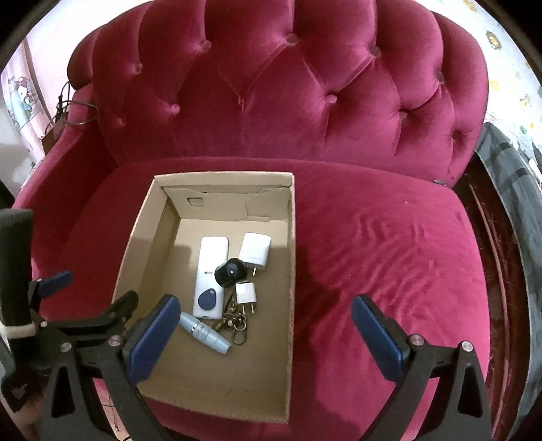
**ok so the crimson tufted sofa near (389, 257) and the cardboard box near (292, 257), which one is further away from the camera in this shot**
The crimson tufted sofa.

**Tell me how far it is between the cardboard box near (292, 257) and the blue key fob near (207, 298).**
14.9 cm.

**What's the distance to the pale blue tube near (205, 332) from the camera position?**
25.7 cm.

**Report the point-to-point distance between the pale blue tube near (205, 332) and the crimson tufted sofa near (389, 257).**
32.4 cm.

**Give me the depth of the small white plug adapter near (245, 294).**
28.2 cm.

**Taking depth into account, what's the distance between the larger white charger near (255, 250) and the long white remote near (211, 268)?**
7.3 cm.

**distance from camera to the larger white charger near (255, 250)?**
31.2 cm.

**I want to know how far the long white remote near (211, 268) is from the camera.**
31.0 cm.

